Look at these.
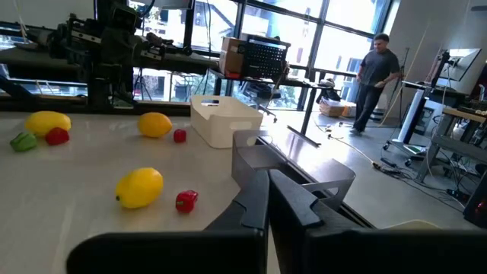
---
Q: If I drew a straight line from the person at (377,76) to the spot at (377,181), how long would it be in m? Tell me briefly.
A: About 1.86 m.
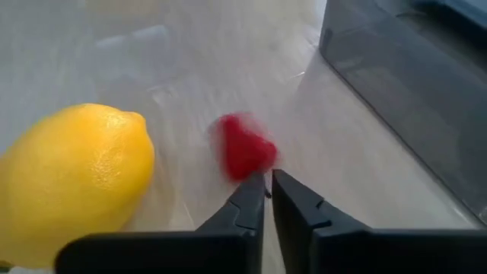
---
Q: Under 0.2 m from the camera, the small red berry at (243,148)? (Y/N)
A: Y
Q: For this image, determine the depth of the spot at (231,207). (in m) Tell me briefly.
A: I'd say 0.07 m.
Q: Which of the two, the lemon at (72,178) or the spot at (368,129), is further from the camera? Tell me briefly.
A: That's the spot at (368,129).
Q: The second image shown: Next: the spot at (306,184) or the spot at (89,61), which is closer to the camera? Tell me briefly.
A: The spot at (306,184), I think.
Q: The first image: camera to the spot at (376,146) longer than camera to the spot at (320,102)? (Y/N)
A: N
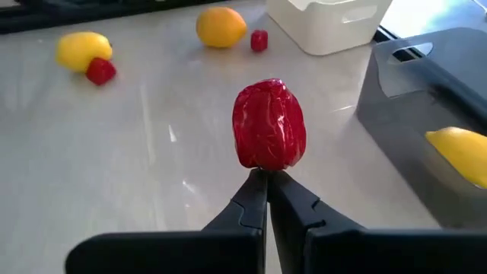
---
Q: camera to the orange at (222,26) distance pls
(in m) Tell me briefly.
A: Roughly 0.36 m.
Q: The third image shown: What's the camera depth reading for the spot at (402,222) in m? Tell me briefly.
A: The spot at (402,222) sits about 0.22 m away.
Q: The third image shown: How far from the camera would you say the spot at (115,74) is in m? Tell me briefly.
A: Maybe 0.36 m.
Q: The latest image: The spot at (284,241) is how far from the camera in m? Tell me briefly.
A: Approximately 0.08 m.
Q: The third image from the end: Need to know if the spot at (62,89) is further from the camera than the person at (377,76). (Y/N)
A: N
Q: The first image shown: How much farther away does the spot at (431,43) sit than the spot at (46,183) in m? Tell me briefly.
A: Around 4.00 m deeper.
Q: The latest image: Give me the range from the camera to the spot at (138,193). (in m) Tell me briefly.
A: The camera is 0.24 m from the spot at (138,193).
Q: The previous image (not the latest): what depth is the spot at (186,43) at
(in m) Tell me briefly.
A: About 0.19 m from the camera.
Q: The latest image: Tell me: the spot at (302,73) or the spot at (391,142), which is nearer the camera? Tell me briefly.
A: It's the spot at (391,142).
